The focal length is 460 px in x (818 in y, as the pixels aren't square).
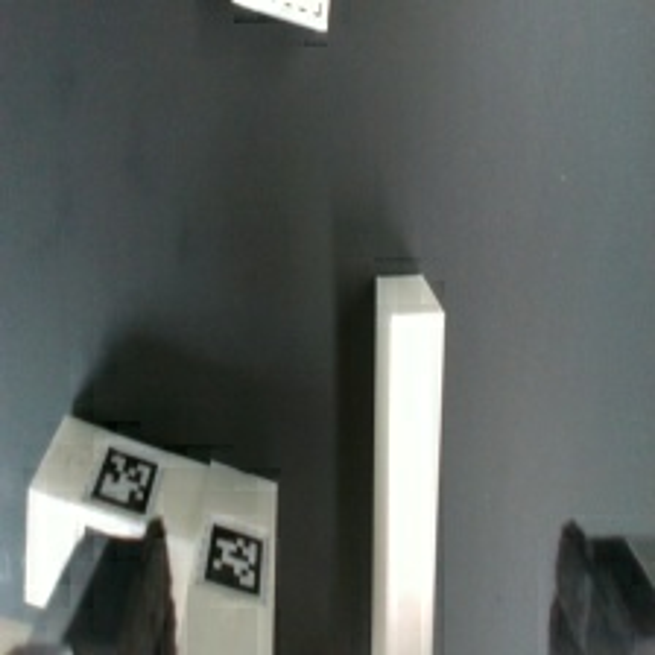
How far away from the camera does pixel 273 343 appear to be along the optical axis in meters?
0.198

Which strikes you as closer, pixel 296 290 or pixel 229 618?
pixel 229 618

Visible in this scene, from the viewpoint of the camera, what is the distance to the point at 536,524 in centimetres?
22.8

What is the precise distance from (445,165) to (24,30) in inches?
6.39

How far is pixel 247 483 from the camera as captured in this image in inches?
7.98

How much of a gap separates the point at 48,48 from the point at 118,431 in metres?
0.088

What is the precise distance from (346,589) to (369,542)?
1.8cm

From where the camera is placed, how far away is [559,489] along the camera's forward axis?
22.5cm

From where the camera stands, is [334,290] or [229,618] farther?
[334,290]

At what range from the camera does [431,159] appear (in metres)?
0.190

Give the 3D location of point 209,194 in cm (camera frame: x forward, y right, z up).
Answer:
(18.4, -4.9, 2.9)

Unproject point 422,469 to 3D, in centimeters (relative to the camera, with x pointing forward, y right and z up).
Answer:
(18.1, 3.5, -3.2)

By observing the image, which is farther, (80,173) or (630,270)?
(630,270)

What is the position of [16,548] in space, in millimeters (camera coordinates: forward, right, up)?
(203, -139, -56)

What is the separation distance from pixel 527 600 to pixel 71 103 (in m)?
0.242

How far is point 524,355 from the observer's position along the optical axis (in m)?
0.210

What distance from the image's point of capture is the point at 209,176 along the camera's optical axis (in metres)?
0.183

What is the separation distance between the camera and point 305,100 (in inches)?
7.14

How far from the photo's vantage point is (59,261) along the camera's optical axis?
18.3 cm

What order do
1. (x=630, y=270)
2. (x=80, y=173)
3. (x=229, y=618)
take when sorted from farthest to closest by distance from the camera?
(x=630, y=270) > (x=80, y=173) > (x=229, y=618)

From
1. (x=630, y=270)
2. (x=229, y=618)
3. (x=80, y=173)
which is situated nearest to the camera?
(x=229, y=618)

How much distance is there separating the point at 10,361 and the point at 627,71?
262mm

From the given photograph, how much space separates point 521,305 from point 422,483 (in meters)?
0.067
